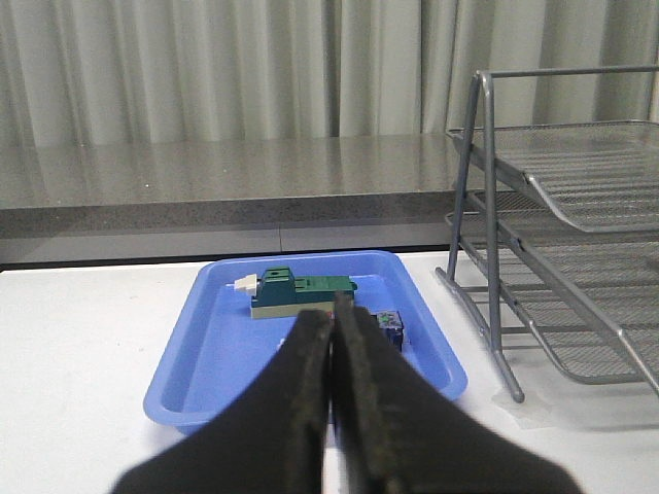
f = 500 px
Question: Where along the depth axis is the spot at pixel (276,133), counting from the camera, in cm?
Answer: 128 centimeters

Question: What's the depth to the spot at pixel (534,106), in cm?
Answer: 129 centimeters

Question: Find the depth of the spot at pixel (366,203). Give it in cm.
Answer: 74 centimeters

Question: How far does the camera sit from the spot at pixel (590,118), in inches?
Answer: 51 inches

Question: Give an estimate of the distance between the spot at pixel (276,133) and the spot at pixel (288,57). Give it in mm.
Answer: 187 millimeters

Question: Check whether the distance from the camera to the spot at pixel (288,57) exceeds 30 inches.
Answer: yes

